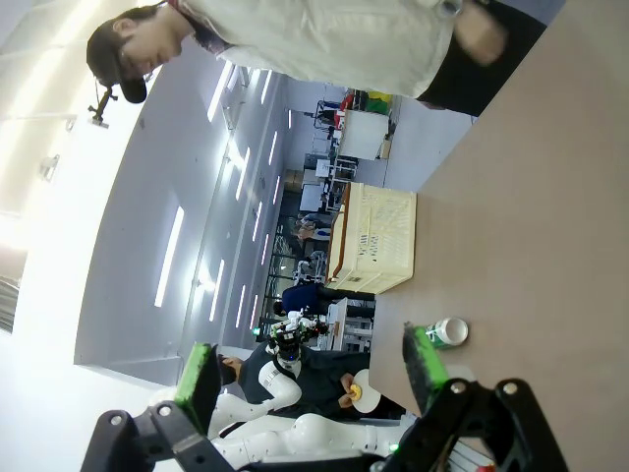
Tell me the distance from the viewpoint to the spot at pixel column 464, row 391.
9.7 cm

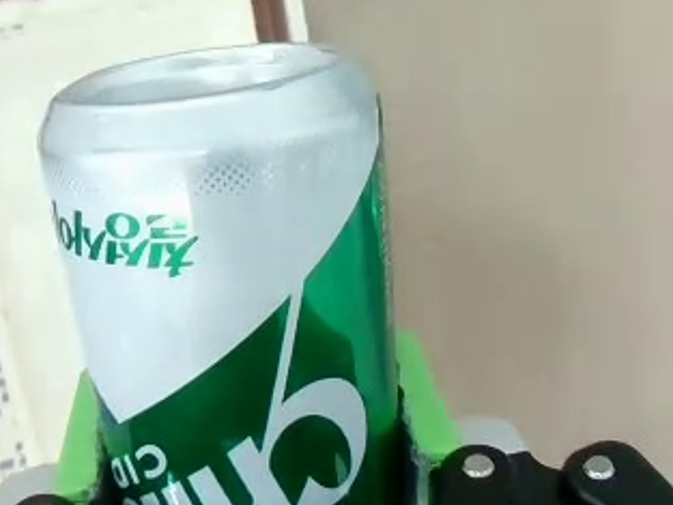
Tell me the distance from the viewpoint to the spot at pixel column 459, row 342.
52.4 cm

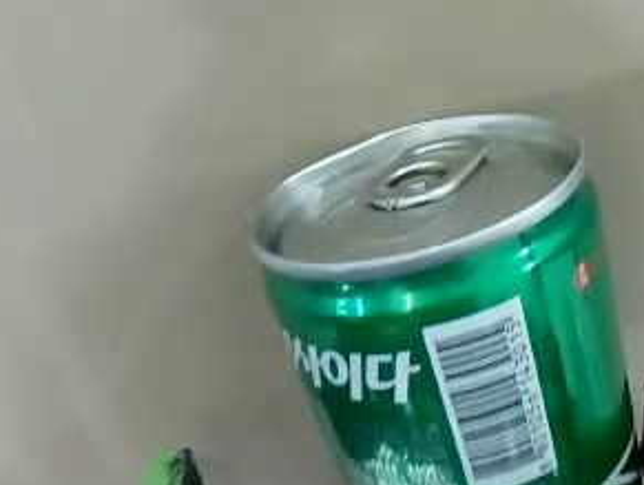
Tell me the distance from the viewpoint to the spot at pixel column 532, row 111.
14.3 cm

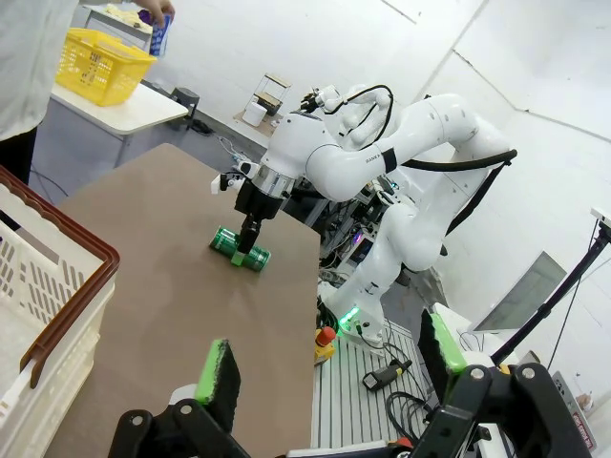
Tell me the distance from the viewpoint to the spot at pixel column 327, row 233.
291.9 cm

